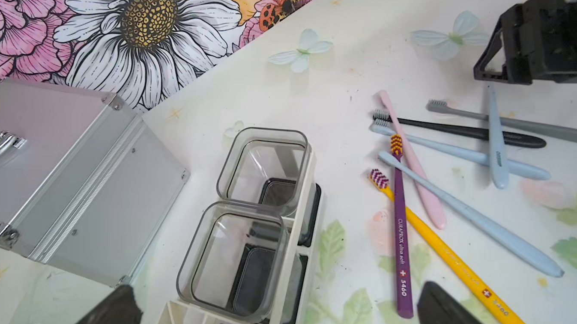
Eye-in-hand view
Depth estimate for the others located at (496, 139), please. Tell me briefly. 32.7 cm.
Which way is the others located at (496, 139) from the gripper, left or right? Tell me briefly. Right, that's it.
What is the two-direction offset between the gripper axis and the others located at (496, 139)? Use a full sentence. It's 24.6 cm right and 6.0 cm down in the gripper's frame.
